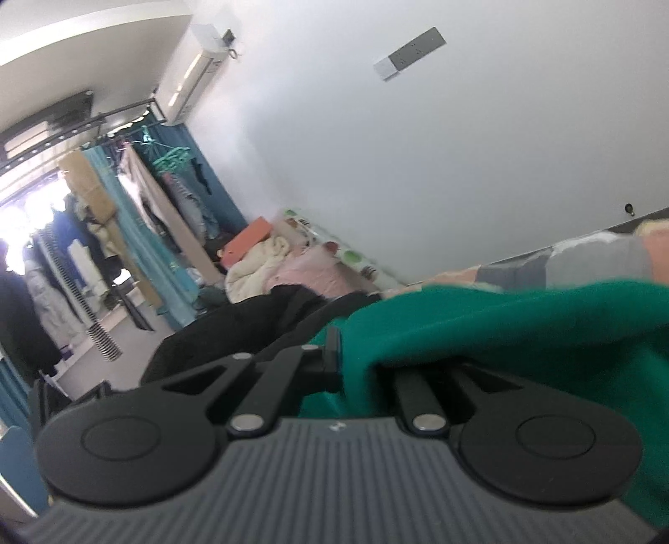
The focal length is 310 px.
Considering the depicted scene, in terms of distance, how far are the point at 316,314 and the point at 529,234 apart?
1232mm

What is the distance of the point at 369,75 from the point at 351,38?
8.33 inches

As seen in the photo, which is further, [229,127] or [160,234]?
[229,127]

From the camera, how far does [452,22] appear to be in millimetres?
955

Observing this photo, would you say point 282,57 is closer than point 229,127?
Yes

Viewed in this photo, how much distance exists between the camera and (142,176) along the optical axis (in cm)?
137.3

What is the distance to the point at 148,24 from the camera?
3.853 feet

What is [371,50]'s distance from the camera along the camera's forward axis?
1.200 meters

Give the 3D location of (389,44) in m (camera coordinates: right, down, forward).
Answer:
(0.225, -0.966, 1.143)

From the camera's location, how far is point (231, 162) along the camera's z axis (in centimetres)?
201.0

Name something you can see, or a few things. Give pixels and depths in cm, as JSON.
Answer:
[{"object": "clothes rack", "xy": [126, 209], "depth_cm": 129.7}]

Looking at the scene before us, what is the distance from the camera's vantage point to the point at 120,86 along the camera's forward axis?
151.1cm

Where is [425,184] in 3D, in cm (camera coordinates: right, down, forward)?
(41.8, -37.3, 146.3)

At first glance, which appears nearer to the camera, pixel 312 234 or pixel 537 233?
pixel 537 233

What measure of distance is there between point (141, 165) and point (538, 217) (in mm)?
1989

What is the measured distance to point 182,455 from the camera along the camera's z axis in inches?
1.73

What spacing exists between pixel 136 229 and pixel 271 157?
916mm

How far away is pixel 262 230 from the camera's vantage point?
1989 mm
